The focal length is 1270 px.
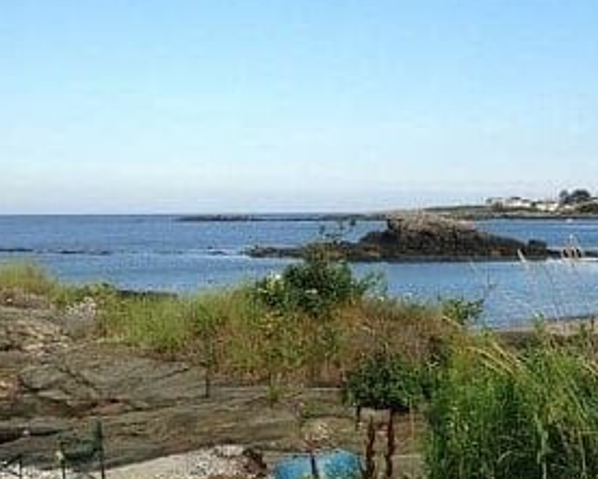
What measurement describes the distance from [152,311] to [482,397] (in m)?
14.6

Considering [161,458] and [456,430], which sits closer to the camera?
[456,430]

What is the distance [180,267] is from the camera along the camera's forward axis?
217 feet

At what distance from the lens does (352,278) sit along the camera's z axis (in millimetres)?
18853

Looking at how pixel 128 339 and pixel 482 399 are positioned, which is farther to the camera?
pixel 128 339

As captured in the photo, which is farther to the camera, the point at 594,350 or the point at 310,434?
the point at 310,434

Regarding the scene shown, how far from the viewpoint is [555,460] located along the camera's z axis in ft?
20.7

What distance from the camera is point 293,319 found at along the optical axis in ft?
59.0

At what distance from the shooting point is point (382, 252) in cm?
6430

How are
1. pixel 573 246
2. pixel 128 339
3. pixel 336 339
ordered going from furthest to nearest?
pixel 128 339 → pixel 336 339 → pixel 573 246

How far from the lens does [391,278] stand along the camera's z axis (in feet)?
155

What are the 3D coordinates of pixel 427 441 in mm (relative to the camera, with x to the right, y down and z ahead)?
(746, 1164, 7351)

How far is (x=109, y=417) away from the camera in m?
16.1

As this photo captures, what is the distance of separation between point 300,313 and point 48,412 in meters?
3.69

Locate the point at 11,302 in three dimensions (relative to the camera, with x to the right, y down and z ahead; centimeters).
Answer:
(-546, 119, 2483)

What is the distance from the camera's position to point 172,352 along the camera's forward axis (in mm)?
19109

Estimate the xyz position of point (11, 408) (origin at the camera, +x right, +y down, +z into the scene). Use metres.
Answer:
(-3.88, 2.29, 17.72)

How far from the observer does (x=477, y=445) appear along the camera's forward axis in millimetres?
6698

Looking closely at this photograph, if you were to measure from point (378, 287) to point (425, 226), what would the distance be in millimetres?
45536

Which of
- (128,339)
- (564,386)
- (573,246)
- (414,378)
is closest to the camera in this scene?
(564,386)

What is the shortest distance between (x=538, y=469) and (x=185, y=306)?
14.1m

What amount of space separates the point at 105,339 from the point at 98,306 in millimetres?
3659

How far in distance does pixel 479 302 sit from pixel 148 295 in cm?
1198
